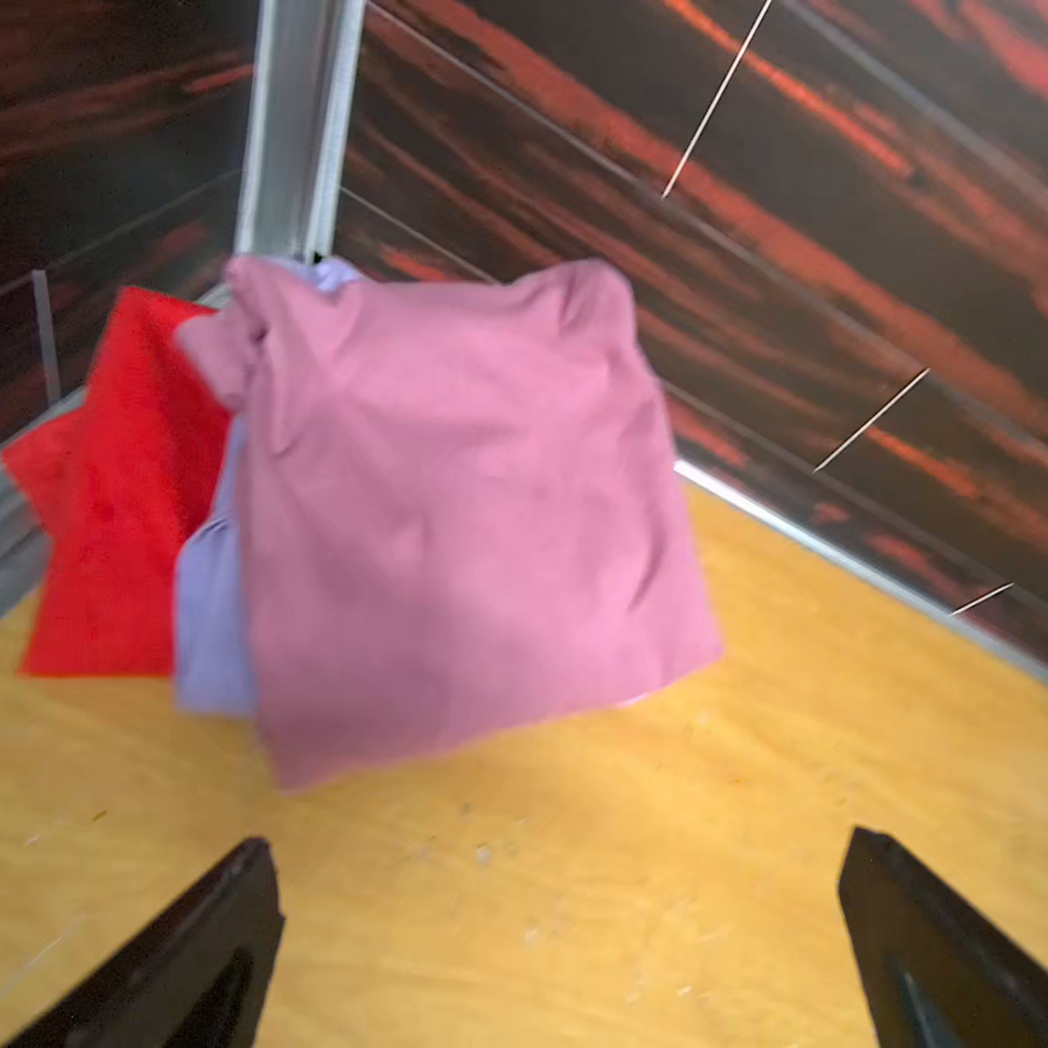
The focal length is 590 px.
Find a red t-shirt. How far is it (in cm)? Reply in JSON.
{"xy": [111, 491], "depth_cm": 22.0}
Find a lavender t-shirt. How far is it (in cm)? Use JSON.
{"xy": [207, 617], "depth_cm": 20.6}
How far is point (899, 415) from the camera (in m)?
0.452
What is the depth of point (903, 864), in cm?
8.2
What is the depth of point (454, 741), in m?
0.206
